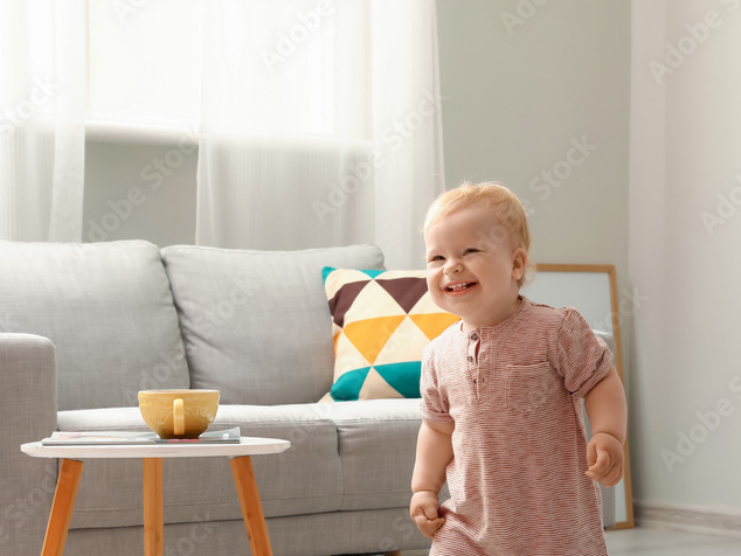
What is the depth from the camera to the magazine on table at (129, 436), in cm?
180.1
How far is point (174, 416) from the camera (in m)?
1.832
